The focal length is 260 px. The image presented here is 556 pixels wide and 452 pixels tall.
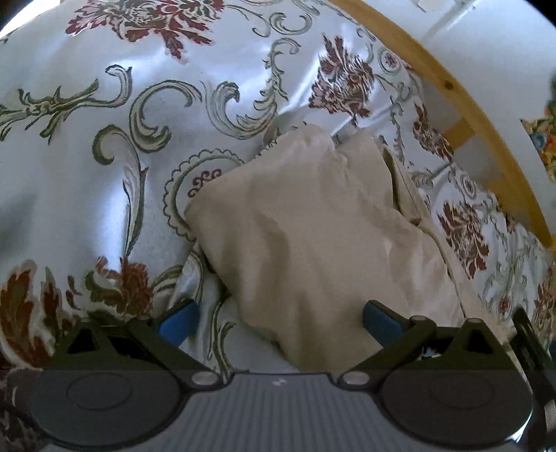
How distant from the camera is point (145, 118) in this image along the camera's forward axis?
13.8 centimetres

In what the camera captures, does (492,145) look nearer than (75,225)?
No

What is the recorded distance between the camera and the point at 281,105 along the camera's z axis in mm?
245

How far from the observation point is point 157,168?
153 millimetres

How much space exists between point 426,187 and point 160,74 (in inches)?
15.54

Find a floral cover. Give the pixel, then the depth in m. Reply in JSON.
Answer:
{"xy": [104, 174], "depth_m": 0.108}

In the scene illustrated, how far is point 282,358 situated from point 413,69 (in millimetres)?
615

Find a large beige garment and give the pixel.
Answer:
(313, 243)

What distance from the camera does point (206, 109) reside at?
7.23 inches

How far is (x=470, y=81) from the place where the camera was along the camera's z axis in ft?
1.367

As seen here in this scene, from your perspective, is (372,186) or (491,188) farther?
(491,188)

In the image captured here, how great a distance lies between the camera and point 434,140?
468mm

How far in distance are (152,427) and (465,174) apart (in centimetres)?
69.4

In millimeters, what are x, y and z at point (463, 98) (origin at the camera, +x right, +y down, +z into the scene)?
(423, -330, 416)

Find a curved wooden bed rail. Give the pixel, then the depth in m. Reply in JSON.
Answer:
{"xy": [469, 115], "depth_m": 0.434}

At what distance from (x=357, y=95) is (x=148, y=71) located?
308 mm

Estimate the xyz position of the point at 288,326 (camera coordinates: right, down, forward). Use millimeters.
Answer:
(4, 49, 143)

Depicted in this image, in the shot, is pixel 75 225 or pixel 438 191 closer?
pixel 75 225

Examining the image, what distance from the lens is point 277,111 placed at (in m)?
0.241

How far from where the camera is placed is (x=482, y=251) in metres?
0.387
